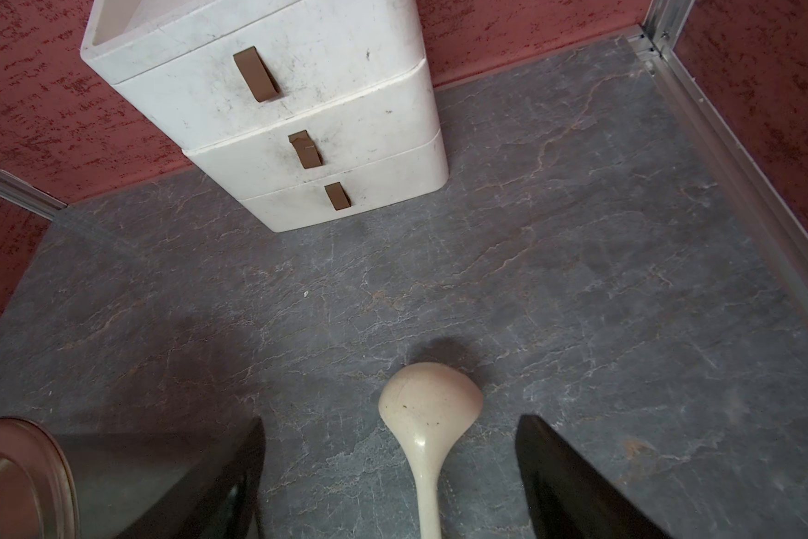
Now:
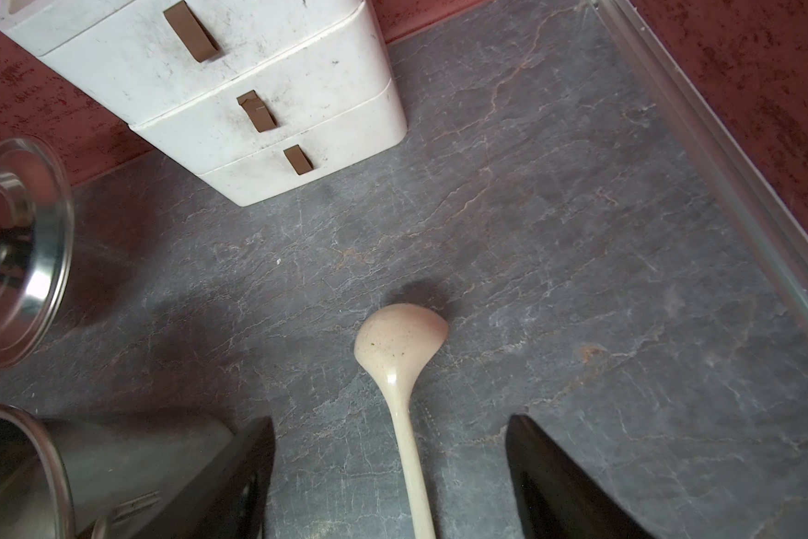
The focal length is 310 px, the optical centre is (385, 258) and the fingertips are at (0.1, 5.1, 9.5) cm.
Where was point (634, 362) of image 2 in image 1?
[688, 469]
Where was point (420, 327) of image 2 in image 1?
[457, 395]
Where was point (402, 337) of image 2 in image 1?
[439, 405]
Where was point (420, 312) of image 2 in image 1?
[455, 376]
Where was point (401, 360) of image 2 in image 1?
[435, 430]
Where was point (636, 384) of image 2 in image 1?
[689, 495]
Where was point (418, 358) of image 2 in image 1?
[453, 430]
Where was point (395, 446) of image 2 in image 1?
[411, 518]
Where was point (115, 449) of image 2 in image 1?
[117, 480]
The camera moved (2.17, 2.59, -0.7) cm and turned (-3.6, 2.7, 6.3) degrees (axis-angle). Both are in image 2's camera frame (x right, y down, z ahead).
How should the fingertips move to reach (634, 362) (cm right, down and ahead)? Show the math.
Match in image 1: (688, 469)
Lens distortion: small, but non-square pixels can throw off triangulation
Depth by eye ≈ 25.2 cm
Right of the camera ≈ 20.3 cm
Down from the camera ≈ 7.9 cm
From the fingertips = (right, down, depth) − fingertips = (20.3, 7.9, 25.2) − (0.1, 5.1, 9.5) = (20.2, 2.8, 15.7) cm
Is that point where the fingertips would close? no
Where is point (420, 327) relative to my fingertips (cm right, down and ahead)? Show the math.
Match in image 1: (457, 395)
Lens distortion: small, but non-square pixels can throw off triangulation
Depth by eye ≈ 26.3 cm
Right of the camera ≈ 3.0 cm
Down from the camera ≈ 5.5 cm
From the fingertips = (right, down, depth) − fingertips = (3.0, 5.5, 26.3) − (0.1, 5.1, 9.5) = (2.9, 0.4, 16.8) cm
Is that point where the fingertips would close? no
